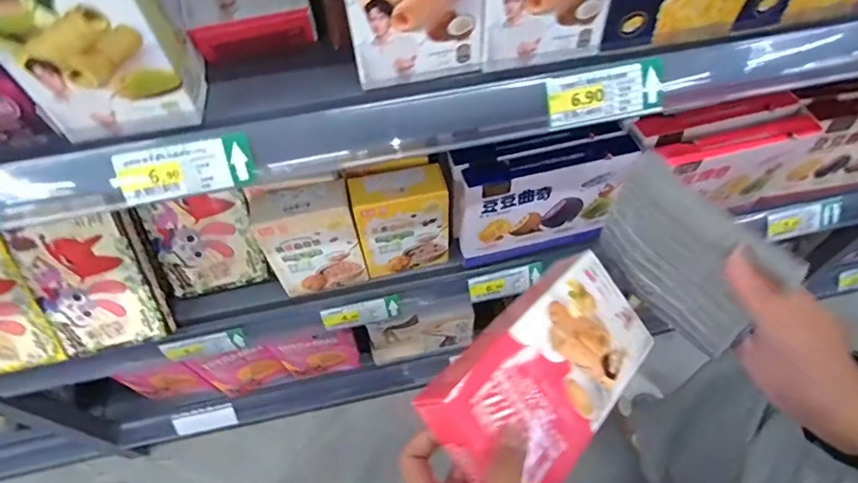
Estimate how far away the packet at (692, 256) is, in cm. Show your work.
Edge pixels: (632, 163), (800, 284)
Real size ≈ 14.9 cm
Size in pixels = √((800 − 632)² + (284 − 163)²) = 207 px
Focal length ≈ 480 px
Depth = focal length × real size / size in pixels = 480 × 14.9 / 207 = 34.6 cm
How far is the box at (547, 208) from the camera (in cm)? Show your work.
Edge pixels: (453, 189), (640, 152)
Real size ≈ 21.1 cm
Size in pixels = √((640 − 453)² + (189 − 152)²) = 191 px
Depth = focal length × real size / size in pixels = 480 × 21.1 / 191 = 53.0 cm
